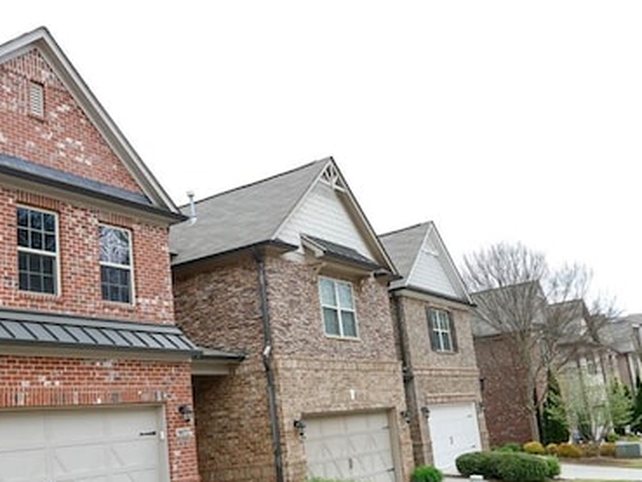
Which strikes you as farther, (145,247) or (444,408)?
(444,408)

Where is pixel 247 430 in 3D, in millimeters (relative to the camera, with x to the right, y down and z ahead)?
(-1693, 4385, 16557)

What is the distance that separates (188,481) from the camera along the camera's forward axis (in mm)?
14009

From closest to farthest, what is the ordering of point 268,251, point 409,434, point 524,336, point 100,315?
point 100,315 < point 268,251 < point 409,434 < point 524,336

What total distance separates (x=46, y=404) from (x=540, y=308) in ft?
81.7

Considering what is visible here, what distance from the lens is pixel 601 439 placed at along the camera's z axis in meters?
29.6

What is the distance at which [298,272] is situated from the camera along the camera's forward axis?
18319mm

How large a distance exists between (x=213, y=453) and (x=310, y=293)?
4651mm

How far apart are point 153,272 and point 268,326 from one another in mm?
3140

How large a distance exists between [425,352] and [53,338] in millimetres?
15224

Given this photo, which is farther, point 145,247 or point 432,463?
point 432,463

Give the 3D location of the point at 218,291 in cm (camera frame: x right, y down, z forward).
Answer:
(-253, 125, 1772)

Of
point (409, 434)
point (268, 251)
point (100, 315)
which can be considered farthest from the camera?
point (409, 434)

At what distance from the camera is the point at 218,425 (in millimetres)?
16998

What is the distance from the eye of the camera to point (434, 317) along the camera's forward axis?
85.7 feet

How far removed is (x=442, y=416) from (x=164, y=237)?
13191 millimetres

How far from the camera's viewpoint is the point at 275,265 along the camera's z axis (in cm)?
1749

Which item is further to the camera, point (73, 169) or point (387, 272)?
point (387, 272)

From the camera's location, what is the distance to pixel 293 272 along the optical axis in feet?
59.4

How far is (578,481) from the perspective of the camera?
66.8 feet

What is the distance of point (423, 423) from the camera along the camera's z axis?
22.8 meters

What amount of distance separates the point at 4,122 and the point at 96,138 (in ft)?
7.14

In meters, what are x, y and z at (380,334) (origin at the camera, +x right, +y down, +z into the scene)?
(1.74, 2.79, 21.46)
